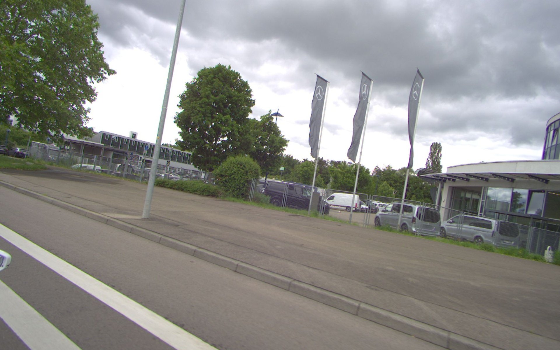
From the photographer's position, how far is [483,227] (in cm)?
1450

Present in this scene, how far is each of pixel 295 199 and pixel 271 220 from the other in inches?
234

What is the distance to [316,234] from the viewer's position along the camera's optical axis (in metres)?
9.25

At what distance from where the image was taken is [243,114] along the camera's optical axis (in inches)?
877

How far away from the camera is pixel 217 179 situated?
20548 millimetres

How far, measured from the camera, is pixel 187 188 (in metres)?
20.0

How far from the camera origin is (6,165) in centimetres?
1833

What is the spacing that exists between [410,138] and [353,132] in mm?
2711

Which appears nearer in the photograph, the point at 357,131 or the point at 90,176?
the point at 357,131

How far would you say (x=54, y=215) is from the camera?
7.03 m

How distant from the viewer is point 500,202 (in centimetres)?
2305

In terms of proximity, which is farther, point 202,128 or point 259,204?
point 202,128

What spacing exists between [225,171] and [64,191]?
32.9 feet

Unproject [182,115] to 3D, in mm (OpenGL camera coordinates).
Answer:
(-7354, 4790, -21358)

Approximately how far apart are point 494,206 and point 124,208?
2706 cm

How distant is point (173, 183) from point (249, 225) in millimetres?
13901

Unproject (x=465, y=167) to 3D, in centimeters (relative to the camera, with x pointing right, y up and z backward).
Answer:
(1665, 132, -2601)

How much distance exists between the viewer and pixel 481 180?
2374 cm

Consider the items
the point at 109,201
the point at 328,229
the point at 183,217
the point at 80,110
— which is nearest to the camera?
the point at 183,217

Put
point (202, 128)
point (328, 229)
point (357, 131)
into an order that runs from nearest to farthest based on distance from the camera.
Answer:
1. point (328, 229)
2. point (357, 131)
3. point (202, 128)

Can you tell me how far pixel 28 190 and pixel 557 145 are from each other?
41048mm

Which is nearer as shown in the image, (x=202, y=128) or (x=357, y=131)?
(x=357, y=131)

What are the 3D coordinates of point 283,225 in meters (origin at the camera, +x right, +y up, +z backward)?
(0.09, -1.45, -10.25)
